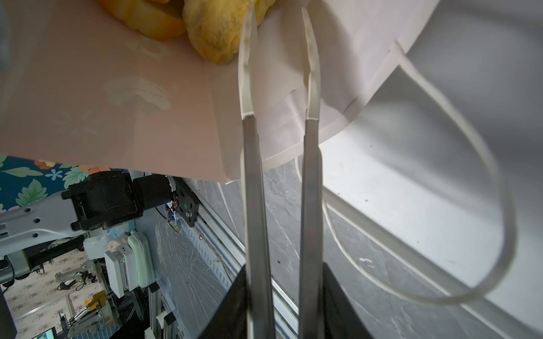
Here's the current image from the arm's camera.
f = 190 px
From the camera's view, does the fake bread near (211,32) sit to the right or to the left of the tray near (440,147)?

Left

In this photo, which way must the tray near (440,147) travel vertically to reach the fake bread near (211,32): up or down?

Up

